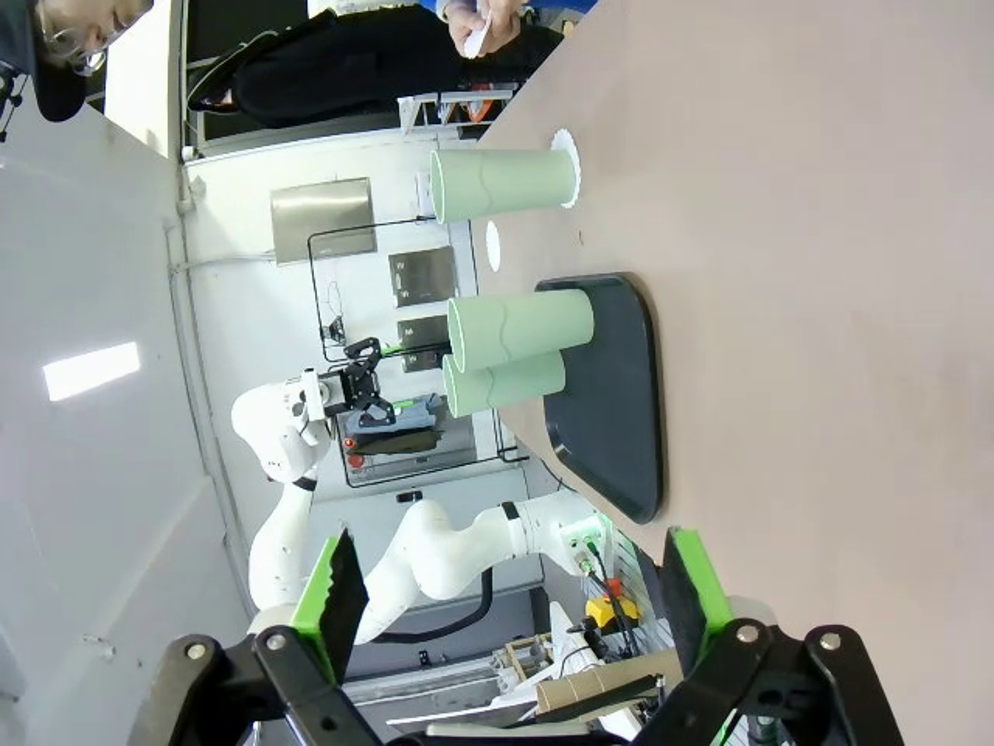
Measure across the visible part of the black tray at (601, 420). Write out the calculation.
Physical span ≈ 26.7 cm
Edge pixels: (591, 275), (611, 501)
Apparent span = √((611 − 591)² + (501 − 275)²) = 227 px
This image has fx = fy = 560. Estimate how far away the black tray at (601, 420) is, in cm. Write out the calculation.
Distance from the camera = focal length × physical span ÷ apparent span = 560 × 26.7 ÷ 227 = 65.9 cm
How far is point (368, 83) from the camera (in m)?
2.026
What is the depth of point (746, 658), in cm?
8.7
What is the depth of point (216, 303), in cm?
391.7
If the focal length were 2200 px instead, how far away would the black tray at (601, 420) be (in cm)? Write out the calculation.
Distance from the camera = focal length × physical span ÷ apparent span = 2200 × 26.7 ÷ 227 = 258.8 cm
